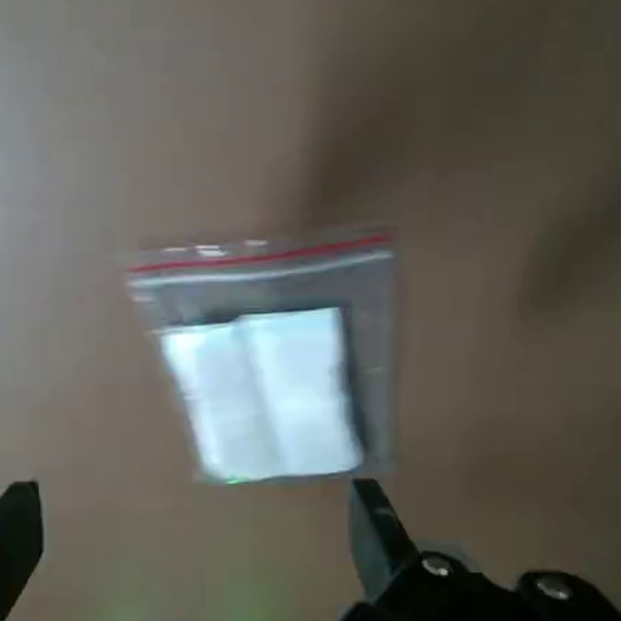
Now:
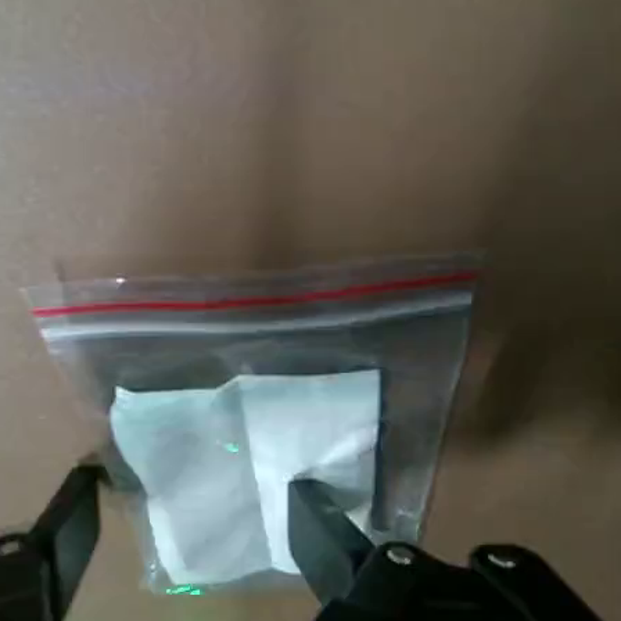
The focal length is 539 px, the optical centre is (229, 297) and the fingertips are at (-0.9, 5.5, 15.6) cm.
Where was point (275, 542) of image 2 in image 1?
[284, 447]
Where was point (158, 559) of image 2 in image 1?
[209, 455]
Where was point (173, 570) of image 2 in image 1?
[221, 465]
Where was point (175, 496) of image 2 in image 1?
[213, 404]
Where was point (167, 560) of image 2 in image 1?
[215, 456]
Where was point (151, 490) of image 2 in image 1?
[198, 399]
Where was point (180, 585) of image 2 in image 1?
[229, 479]
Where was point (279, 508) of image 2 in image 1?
[283, 416]
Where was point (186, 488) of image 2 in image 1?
[218, 399]
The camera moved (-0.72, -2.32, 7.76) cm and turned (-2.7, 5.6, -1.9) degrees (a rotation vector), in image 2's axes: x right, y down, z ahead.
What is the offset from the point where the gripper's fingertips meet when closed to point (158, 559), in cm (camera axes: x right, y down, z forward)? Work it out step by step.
In image 1: (209, 455)
Lens distortion: small
Corrected for the turn = (209, 455) rotated by (2.7, -5.6, 1.9) degrees = (152, 427)
Parallax in y = 427 - 559 = -132 px
Pixels from centre = 427 - 297 = 130 px
Depth = (focal length * move down - pixels from centre * move ahead) / parallax = (539 * (-2.32) - 130 * 7.76) / (-132) = (-1250.48 - 1008.8) / (-132) = -2259.28 / (-132) = 17.1 cm
Right of the camera = (x - centre x) * depth / focal length = (158 - 229) * 17.1 / 539 = -2.3 cm
Down from the camera = (y - centre y) * depth / focal length = (559 - 297) * 17.1 / 539 = 8.3 cm
From the fingertips = (right, down, depth) - fingertips = (-2.3, 8.3, 17.1) - (-0.9, 5.5, 15.6) = (-1.4, 2.8, 1.5) cm
Between the fingers? no
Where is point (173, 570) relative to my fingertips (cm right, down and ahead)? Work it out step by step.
In image 1: (221, 465)
Lens distortion: small
Corrected for the turn = (221, 465) rotated by (2.7, -5.6, 1.9) degrees = (163, 437)
Parallax in y = 437 - 570 = -133 px
Pixels from centre = 437 - 297 = 140 px
Depth = (focal length * move down - pixels from centre * move ahead) / parallax = (539 * (-2.32) - 140 * 7.76) / (-133) = (-1250.48 - 1086.4) / (-133) = -2336.88 / (-133) = 17.6 cm
Right of the camera = (x - centre x) * depth / focal length = (173 - 229) * 17.6 / 539 = -1.8 cm
Down from the camera = (y - centre y) * depth / focal length = (570 - 297) * 17.6 / 539 = 8.9 cm
From the fingertips = (right, down, depth) - fingertips = (-1.8, 8.9, 17.6) - (-0.9, 5.5, 15.6) = (-0.9, 3.4, 2.0) cm
Between the fingers? no
